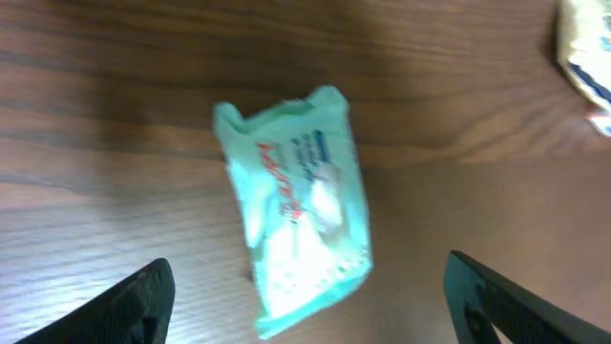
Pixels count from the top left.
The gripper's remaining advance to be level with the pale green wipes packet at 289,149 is 2.5 in.
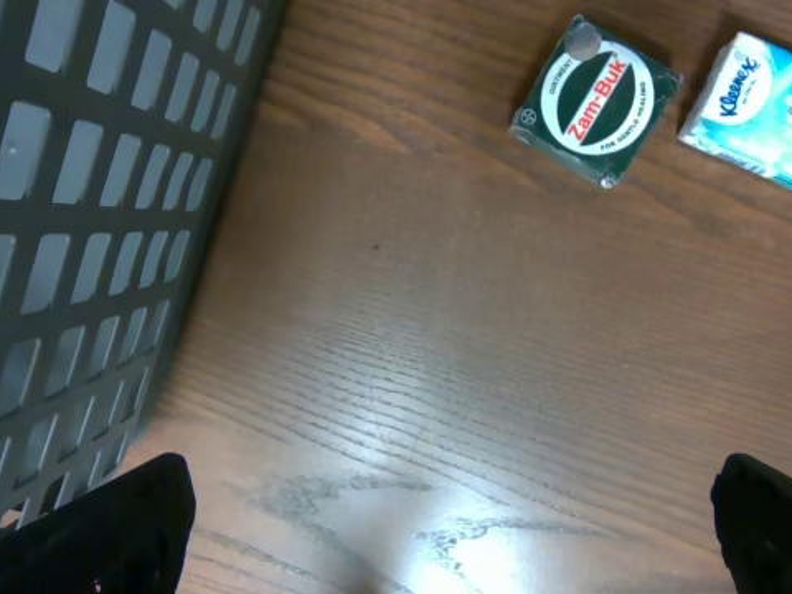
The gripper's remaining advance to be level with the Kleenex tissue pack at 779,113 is 7.9 in.
